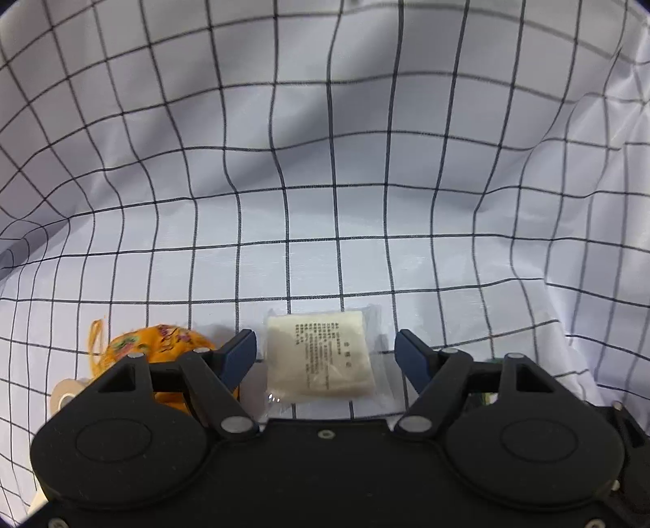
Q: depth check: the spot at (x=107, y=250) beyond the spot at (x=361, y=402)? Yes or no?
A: yes
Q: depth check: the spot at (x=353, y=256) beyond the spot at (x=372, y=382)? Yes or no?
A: yes
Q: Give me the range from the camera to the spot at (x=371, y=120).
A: 0.183 metres
